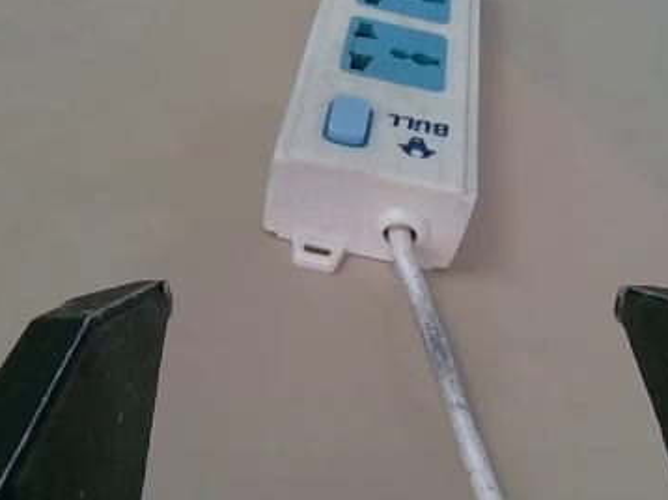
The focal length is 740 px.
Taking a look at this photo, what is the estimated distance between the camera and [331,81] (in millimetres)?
221

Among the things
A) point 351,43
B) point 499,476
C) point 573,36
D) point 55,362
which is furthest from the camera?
point 573,36

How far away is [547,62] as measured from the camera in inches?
12.34

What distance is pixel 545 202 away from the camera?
253 millimetres

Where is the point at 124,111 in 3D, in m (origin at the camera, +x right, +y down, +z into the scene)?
(-0.072, -0.048, 0.250)

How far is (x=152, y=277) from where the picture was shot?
207 millimetres

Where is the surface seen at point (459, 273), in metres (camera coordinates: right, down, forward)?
(0.039, 0.007, 0.224)

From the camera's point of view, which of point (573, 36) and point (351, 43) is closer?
point (351, 43)

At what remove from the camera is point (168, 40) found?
28.1cm

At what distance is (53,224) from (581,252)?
0.543 ft

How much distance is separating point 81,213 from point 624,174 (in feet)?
0.631

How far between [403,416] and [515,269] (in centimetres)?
6.7

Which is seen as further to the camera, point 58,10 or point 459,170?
point 58,10

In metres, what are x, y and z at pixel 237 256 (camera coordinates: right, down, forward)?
(-0.028, 0.002, 0.216)

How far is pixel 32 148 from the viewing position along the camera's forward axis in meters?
0.232

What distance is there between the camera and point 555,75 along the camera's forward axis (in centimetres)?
30.6

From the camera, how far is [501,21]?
328 mm

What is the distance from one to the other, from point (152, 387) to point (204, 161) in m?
0.152

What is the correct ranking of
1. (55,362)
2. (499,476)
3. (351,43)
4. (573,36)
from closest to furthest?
(55,362) → (499,476) → (351,43) → (573,36)

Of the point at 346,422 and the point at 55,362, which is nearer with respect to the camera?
the point at 55,362

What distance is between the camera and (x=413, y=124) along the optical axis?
0.215 metres

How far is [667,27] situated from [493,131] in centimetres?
14.7

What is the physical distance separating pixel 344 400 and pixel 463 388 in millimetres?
32
